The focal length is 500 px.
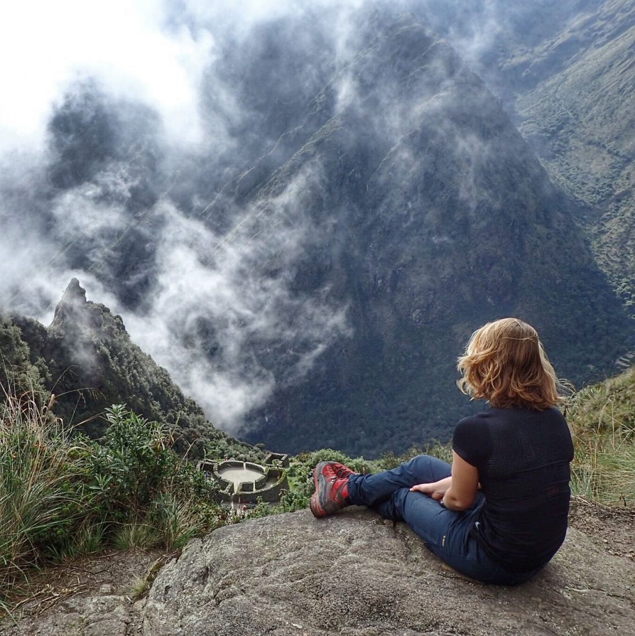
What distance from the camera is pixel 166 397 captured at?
5819 cm

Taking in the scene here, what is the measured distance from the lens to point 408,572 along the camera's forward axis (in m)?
3.30

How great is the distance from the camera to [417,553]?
353cm

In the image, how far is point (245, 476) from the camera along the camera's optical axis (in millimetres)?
33094

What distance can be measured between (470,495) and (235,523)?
87.2 inches

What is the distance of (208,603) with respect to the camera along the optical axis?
3.12 m

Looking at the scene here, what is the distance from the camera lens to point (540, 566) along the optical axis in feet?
10.5

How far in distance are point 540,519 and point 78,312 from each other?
179 feet

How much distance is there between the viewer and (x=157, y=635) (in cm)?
292

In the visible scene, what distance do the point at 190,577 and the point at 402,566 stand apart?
1.46 meters

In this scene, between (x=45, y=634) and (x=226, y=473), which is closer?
(x=45, y=634)

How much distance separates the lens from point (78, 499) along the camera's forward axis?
399 cm

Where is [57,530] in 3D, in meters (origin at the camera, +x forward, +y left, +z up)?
(3.74, 1.96, -1.60)

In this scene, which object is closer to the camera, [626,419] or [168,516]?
[168,516]

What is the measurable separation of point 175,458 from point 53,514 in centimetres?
122

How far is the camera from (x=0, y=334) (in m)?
35.1

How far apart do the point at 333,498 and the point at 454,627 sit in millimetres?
1447

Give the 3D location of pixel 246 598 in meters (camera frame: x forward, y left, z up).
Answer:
(3.08, 0.44, -1.73)

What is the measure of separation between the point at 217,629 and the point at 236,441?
58.4 meters

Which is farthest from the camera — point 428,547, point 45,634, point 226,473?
point 226,473

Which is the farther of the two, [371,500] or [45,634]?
[371,500]

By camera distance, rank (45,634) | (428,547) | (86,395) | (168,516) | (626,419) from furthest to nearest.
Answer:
1. (86,395)
2. (626,419)
3. (168,516)
4. (428,547)
5. (45,634)

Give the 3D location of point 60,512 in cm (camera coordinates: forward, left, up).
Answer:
(390, 201, -152)
